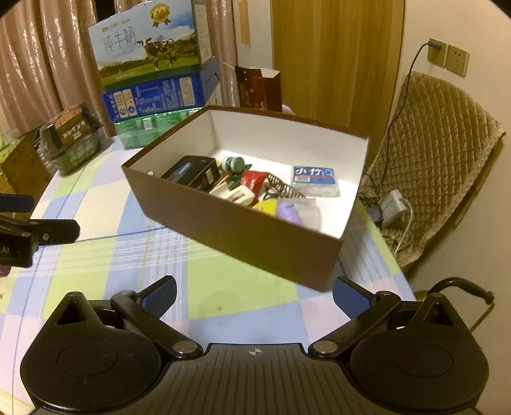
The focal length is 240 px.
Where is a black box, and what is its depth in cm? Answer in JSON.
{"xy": [191, 172], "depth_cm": 40.9}
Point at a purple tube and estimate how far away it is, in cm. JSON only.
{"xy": [289, 212], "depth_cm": 33.1}
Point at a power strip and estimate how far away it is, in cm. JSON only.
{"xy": [394, 207], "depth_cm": 66.6}
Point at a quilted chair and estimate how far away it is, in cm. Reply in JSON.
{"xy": [438, 159], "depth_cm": 55.3}
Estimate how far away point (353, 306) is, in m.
0.11
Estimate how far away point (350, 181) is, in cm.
43.4
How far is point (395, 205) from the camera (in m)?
0.66
